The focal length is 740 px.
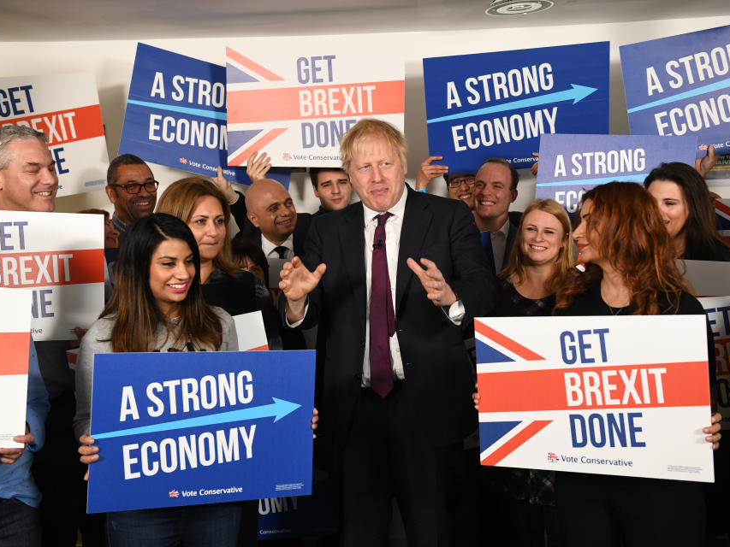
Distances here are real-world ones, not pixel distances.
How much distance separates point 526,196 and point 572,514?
9.56ft

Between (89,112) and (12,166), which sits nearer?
(12,166)

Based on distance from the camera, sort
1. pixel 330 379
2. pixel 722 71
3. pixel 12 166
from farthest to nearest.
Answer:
pixel 722 71, pixel 12 166, pixel 330 379

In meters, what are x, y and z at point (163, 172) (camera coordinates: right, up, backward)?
(-1.34, 0.68, -4.95)

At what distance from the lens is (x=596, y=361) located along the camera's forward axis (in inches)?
86.8

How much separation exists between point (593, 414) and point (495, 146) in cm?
219

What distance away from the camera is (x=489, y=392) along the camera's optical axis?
2287 millimetres

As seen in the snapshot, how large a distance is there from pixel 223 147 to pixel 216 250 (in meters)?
1.61

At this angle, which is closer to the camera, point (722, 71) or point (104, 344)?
point (104, 344)

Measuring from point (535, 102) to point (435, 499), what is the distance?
244cm

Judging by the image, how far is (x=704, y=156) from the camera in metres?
4.05

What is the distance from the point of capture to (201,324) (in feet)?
7.75

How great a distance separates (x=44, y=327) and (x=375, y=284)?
1.31 m

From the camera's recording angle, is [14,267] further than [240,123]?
No

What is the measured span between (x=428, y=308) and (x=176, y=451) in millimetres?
948

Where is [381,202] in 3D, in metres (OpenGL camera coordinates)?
(0.06, 0.25, -2.59)

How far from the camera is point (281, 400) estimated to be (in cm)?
225

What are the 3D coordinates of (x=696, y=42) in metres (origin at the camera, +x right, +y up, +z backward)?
(1.82, 1.28, -4.06)

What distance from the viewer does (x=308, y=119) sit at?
163 inches

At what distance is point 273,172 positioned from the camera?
440cm

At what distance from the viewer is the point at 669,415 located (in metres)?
2.16

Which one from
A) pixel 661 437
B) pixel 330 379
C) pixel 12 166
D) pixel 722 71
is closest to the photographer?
pixel 661 437

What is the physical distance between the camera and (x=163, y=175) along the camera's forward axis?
494 cm
